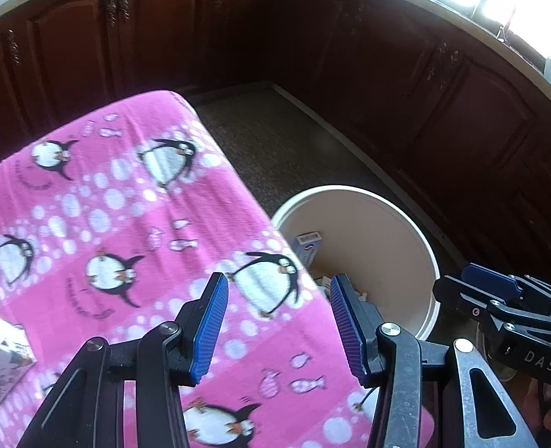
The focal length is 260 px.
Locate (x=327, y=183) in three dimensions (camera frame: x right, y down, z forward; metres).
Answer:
(0.211, -0.164, 1.036)

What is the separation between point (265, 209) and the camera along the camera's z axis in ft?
3.01

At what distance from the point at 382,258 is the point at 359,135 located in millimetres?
802

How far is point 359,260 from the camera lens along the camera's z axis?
48.1 centimetres

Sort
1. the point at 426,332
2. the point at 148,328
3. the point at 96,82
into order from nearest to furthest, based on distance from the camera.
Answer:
the point at 148,328
the point at 426,332
the point at 96,82

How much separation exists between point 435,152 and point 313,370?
925 mm

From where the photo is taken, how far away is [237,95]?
4.245 feet

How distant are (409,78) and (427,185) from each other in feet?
1.39

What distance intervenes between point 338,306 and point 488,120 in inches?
34.88

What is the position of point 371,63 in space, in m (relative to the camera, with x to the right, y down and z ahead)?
(0.376, -0.630, 0.826)

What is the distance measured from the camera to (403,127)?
863mm

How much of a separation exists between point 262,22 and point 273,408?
139.5 centimetres

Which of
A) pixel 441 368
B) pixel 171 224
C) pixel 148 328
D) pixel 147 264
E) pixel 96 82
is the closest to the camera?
pixel 441 368

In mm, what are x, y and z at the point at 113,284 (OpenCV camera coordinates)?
(-128, 48, 171)

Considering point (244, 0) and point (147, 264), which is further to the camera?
point (244, 0)

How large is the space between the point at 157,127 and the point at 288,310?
0.21 metres

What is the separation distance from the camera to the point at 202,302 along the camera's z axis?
3.70 inches

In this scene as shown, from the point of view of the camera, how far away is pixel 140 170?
0.22m

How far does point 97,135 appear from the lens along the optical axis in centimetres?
20.2

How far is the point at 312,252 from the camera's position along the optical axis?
1.569ft

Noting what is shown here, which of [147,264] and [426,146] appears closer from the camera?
[147,264]

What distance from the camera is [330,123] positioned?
3.846ft

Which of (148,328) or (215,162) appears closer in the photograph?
(148,328)
